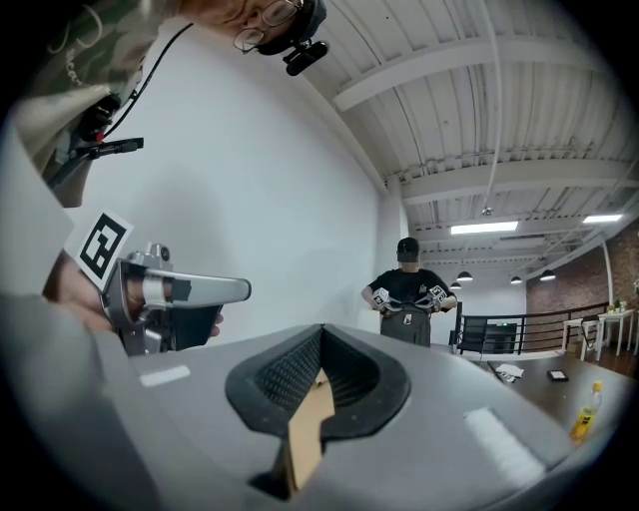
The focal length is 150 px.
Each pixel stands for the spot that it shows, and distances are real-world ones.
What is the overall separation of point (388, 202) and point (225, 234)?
78.42 inches

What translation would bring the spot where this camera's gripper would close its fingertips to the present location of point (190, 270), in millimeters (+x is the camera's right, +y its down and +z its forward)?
(-448, 9, 316)

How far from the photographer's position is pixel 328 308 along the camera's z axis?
0.990 m

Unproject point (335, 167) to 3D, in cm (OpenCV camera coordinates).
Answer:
(11.9, -72.2, 116.3)

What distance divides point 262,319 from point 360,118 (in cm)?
204.9

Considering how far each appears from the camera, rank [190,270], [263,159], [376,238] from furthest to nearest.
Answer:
[376,238], [263,159], [190,270]

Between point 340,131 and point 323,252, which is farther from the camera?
point 340,131

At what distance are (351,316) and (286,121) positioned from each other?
60.41 inches

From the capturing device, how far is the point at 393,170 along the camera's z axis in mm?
1939

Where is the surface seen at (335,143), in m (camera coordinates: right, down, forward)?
(0.129, -1.002, 1.194)

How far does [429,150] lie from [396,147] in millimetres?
436

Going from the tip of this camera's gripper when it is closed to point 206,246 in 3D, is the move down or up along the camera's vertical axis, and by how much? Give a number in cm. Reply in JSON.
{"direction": "up", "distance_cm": 7.9}

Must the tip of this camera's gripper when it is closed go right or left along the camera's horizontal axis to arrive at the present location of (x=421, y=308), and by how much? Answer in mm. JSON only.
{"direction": "right", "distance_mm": 636}

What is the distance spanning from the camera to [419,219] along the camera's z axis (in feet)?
9.848

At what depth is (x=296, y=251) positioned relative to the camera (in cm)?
80.5

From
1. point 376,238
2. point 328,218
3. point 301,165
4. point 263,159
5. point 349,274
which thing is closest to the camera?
point 263,159

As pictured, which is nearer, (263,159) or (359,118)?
(263,159)

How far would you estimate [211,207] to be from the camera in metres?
0.486

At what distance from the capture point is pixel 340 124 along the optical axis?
1101mm

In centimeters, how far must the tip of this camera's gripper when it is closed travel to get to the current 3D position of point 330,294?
94.0

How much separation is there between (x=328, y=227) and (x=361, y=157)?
998 millimetres

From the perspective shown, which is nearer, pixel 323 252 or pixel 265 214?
pixel 265 214

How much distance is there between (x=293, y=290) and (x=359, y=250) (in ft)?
2.680

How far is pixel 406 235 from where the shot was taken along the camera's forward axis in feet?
6.589

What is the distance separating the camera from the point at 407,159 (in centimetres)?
168.7

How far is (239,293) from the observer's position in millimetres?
132

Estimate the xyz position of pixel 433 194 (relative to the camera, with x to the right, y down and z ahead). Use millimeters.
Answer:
(1542, -813, 1721)
